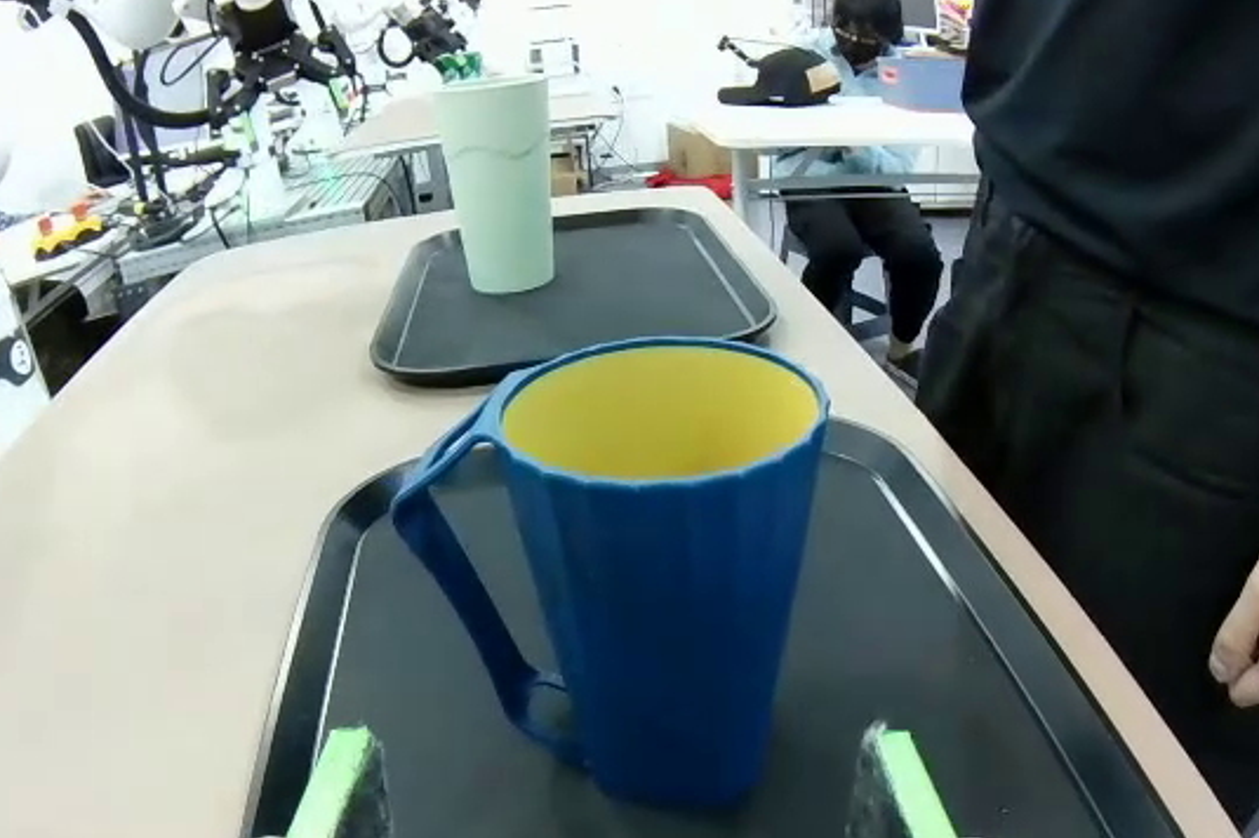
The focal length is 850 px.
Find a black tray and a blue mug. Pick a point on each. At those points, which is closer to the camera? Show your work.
Black tray: at (636, 271), depth ≈ 64.9 cm
Blue mug: at (657, 650), depth ≈ 19.6 cm
Compare the depths: 19.6 < 64.9
Answer: blue mug
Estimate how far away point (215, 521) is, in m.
0.41
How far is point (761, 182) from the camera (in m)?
1.48
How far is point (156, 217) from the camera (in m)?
1.81
